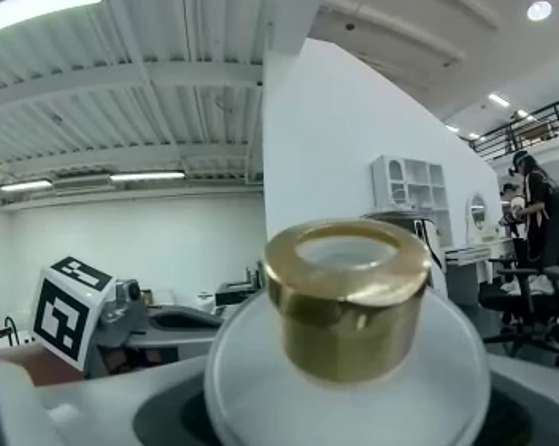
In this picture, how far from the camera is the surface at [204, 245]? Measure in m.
4.577 m
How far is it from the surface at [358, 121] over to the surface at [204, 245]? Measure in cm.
344.8 cm
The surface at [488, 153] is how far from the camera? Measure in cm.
433.8 cm
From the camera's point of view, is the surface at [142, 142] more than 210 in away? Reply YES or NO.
NO
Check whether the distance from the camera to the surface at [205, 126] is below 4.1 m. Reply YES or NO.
YES
